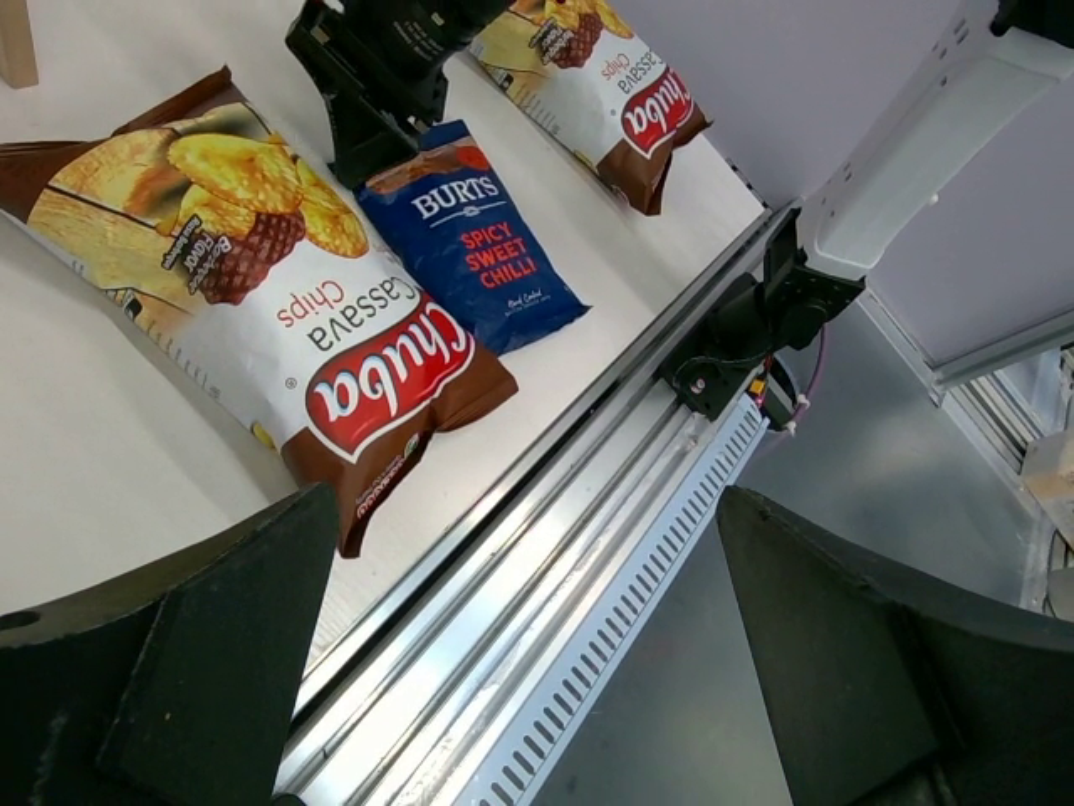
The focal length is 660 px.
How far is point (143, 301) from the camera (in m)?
0.35
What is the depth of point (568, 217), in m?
0.60
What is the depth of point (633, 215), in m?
0.65
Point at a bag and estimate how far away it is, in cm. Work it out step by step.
Location: (192, 217)
Edges: (112, 138), (422, 449)
Span in pixels = √((422 − 112)² + (449 − 138)²) = 439 px
True span ≈ 22.8 cm
Distance = focal length × true span ÷ span in pixels = 660 × 22.8 ÷ 439 = 34.3 cm
